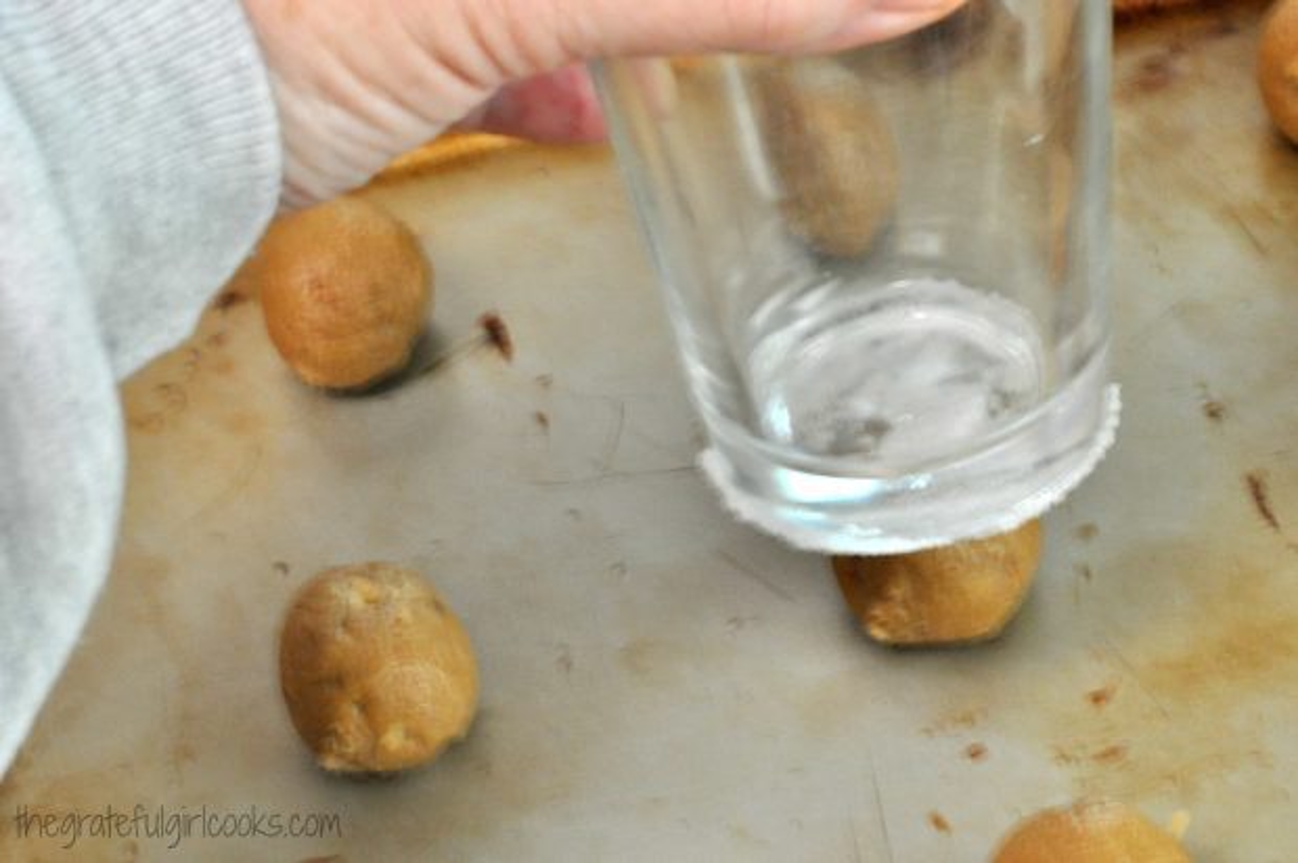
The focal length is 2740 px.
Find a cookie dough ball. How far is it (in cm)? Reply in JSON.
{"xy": [375, 669], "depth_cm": 39.9}
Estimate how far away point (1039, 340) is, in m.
0.41
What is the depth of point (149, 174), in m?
0.35
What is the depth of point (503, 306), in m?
0.48
